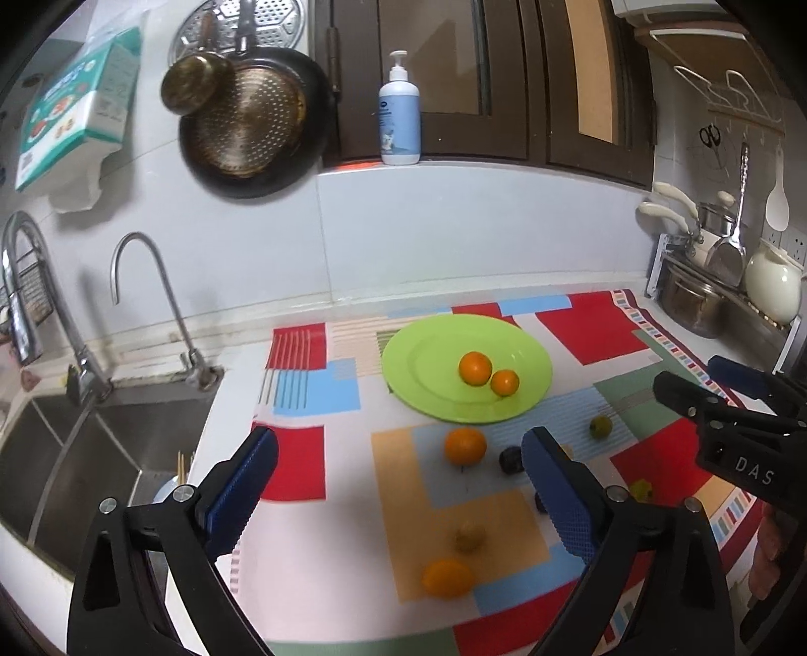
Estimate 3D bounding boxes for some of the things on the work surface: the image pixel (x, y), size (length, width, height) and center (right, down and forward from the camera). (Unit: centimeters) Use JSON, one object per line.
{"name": "brown round fruit", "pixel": [470, 536], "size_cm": [2.3, 2.2, 2.3], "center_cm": [5.2, 16.5, 19.7]}
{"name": "green fruit", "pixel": [600, 427], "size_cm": [2.5, 1.5, 2.3], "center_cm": [21.4, 10.9, 27.5]}

